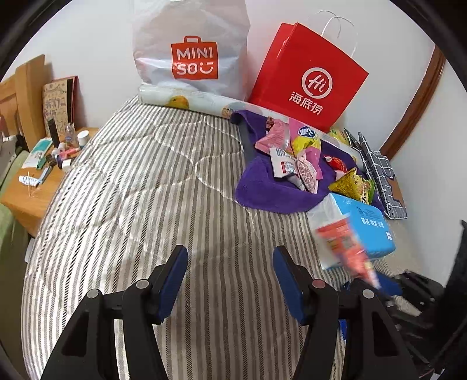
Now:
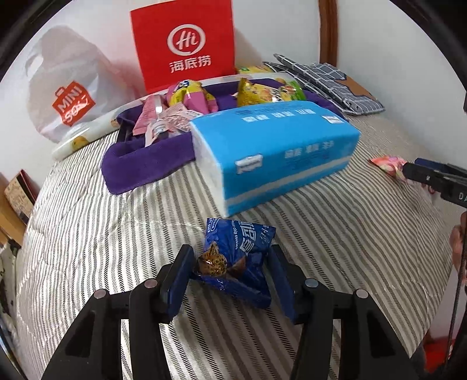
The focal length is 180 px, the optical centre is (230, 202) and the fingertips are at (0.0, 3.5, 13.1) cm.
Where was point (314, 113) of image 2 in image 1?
[383, 227]
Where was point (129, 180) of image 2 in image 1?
[263, 203]
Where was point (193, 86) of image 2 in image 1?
[318, 141]
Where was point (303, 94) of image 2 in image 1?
[372, 192]
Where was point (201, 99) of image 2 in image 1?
[318, 158]
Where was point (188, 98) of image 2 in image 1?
[310, 149]
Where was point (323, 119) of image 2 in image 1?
[386, 234]
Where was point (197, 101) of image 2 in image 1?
[316, 158]
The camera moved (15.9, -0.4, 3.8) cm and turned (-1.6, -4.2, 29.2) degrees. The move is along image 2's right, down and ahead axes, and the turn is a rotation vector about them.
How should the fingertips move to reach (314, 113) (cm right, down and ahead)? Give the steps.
In image 1: (383, 227)
Lens distortion: too large to triangulate
Depth by eye ≈ 14.7 cm
Right of the camera ≈ 8.3 cm
Down from the camera ≈ -8.8 cm
From the fingertips = (right, down, depth) − fingertips = (8.3, -8.8, 14.7) − (0.0, 3.5, 13.1) = (8.3, -12.3, 1.6) cm
Between the fingers? no
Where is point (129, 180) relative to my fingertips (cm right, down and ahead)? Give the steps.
In image 1: (263, 203)
Lens distortion: too large to triangulate
Depth by eye ≈ 17.2 cm
Right of the camera ≈ -10.9 cm
Down from the camera ≈ -2.4 cm
From the fingertips = (right, down, depth) − fingertips = (-10.9, -2.4, 17.2) − (0.0, 3.5, 13.1) = (-10.9, -5.9, 4.1) cm
Between the fingers? no
